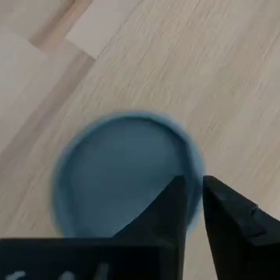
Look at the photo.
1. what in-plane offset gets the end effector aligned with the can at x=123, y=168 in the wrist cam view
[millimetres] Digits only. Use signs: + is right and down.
(-35, +0)
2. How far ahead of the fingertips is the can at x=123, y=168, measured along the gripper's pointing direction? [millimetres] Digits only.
15
